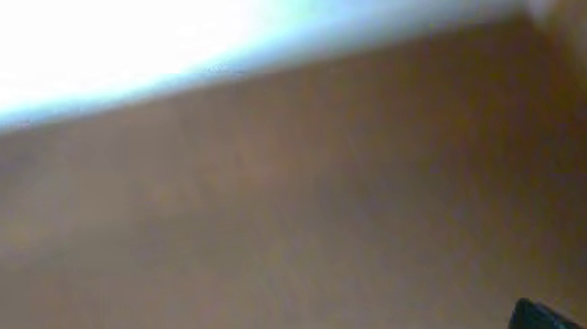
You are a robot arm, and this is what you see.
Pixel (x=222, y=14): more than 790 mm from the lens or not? No
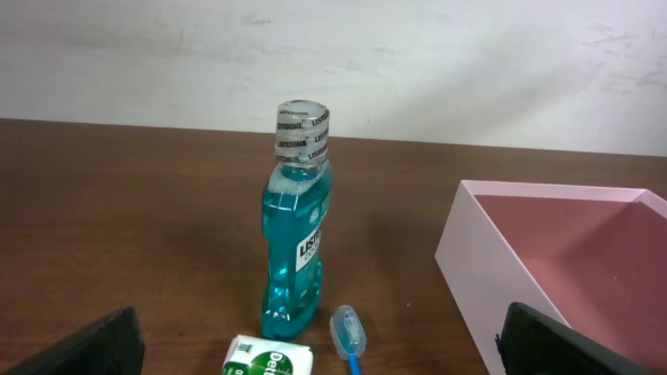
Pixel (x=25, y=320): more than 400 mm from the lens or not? No
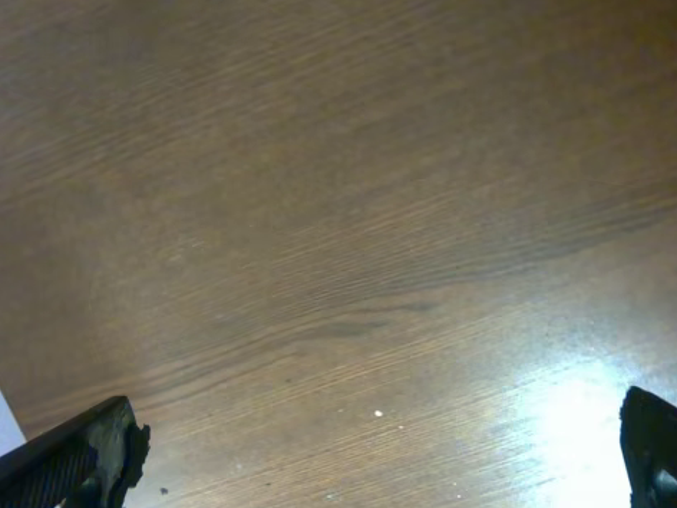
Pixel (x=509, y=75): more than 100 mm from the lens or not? Yes
